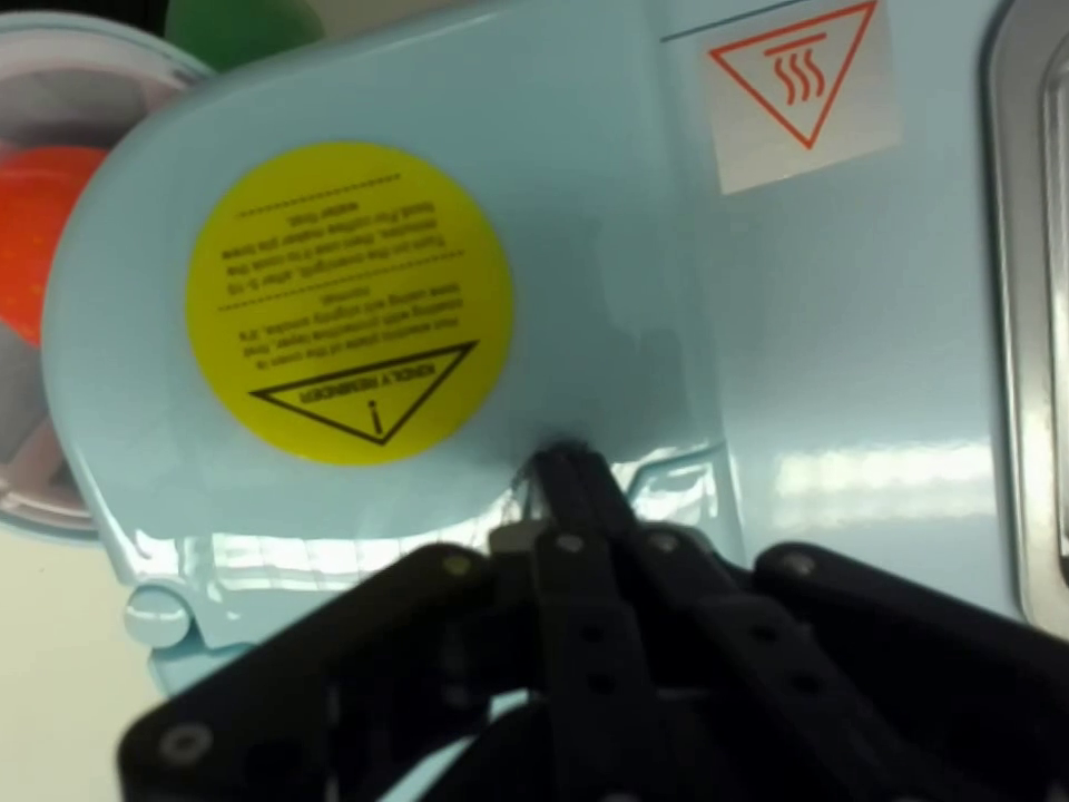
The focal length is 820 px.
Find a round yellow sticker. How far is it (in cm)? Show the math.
Location: (347, 274)
Edges: (187, 303), (511, 303)
Apparent size = 511 − 187 = 324 px
Physical size ≈ 6.4 cm
Depth = focal length × physical size ÷ apparent size = 820 × 6.4 ÷ 324 = 16.2 cm
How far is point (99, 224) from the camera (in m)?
0.158
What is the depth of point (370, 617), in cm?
10.8
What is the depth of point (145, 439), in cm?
17.1
